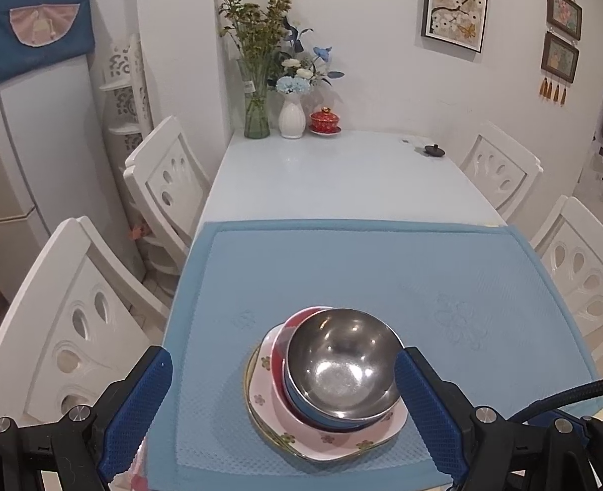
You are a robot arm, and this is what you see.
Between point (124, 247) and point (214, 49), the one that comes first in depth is point (214, 49).
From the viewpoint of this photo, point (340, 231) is 23 inches away.
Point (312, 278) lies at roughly 20 inches from the camera.
